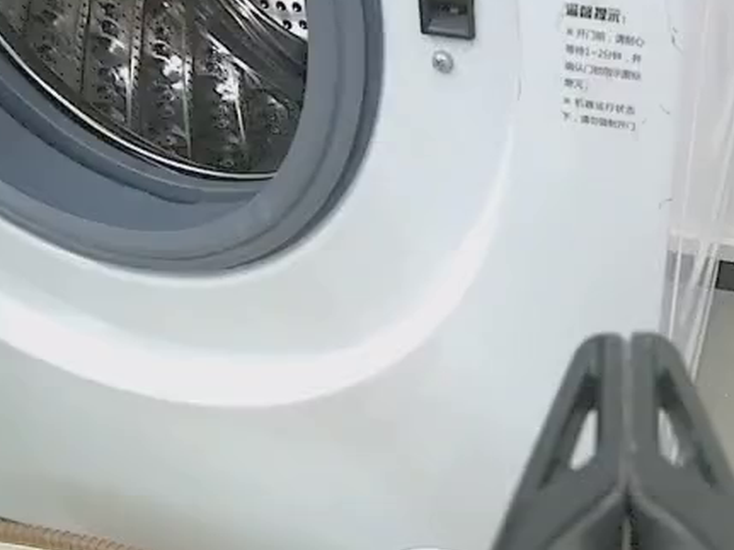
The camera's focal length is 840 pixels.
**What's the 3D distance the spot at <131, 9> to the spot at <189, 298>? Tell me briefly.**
That's roughly 11.5 in.

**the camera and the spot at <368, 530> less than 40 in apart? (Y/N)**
Y

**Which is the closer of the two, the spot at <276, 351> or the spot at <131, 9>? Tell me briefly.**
The spot at <276, 351> is the nearer one.

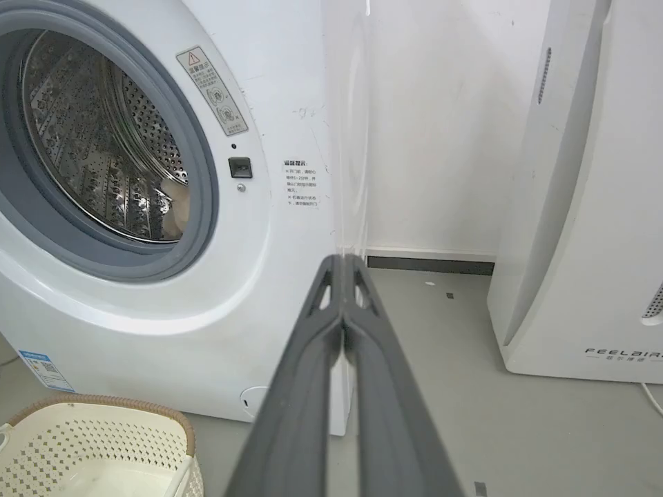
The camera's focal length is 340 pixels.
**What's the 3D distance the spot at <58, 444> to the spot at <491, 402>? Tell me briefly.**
That's roughly 29.3 in.

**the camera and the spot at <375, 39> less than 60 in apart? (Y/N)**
Y

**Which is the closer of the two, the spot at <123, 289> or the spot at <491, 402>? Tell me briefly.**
The spot at <123, 289> is the nearer one.

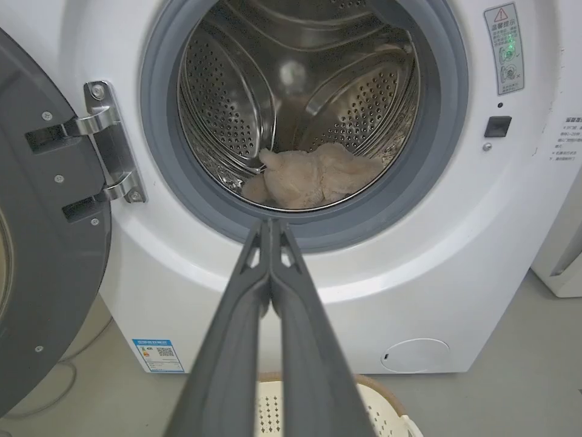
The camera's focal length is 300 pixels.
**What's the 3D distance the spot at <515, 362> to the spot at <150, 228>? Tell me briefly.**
That's roughly 28.5 in.

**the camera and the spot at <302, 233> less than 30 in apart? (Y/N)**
Y

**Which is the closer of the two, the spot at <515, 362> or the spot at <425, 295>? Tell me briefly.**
The spot at <425, 295> is the nearer one.

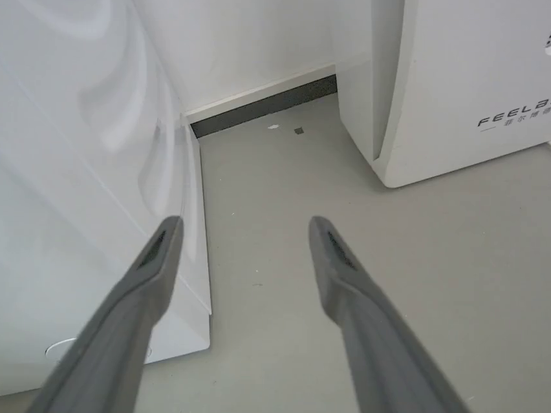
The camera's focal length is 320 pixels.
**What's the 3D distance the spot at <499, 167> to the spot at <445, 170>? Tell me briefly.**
That's roughly 3.2 in.

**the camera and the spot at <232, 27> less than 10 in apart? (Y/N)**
N

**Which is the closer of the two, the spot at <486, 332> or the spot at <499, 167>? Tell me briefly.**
The spot at <486, 332> is the nearer one.

